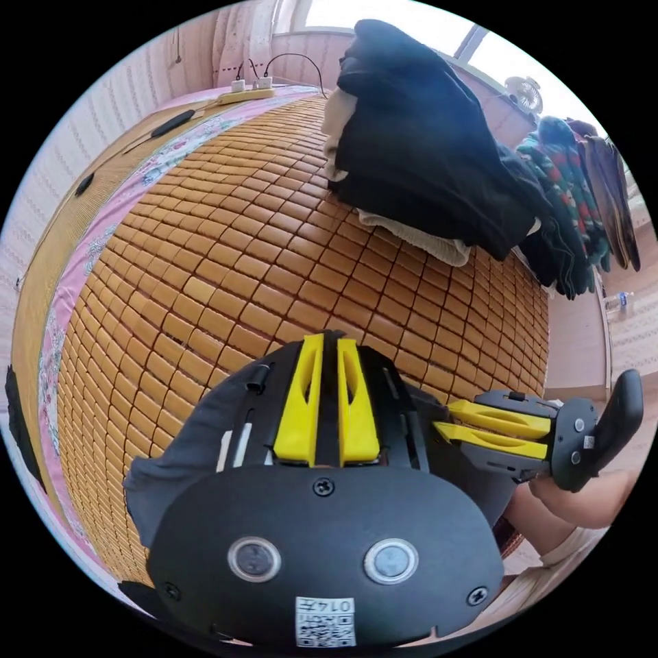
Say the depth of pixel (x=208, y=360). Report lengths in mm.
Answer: Approx. 201 mm.
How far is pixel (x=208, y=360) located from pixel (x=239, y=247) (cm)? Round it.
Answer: Approx. 15 cm.
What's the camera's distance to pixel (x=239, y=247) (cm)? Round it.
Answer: Approx. 23 cm.
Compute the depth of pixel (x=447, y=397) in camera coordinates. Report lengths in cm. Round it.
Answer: Approx. 23 cm.
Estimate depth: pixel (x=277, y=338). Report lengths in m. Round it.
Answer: Approx. 0.22 m.
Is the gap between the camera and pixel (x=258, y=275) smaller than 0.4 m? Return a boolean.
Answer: True
